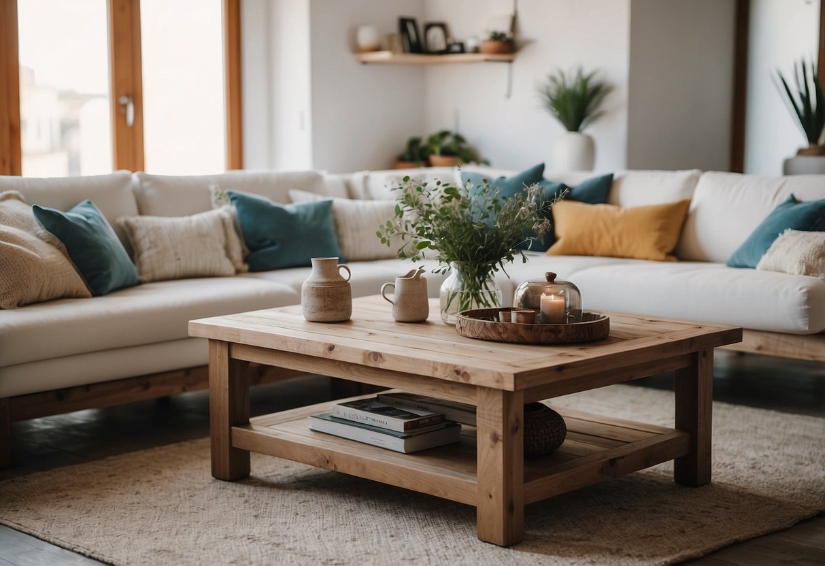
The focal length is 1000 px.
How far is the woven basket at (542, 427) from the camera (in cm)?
251.6
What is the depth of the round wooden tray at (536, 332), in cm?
250.0
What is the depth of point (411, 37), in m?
6.527
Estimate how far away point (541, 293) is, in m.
2.607
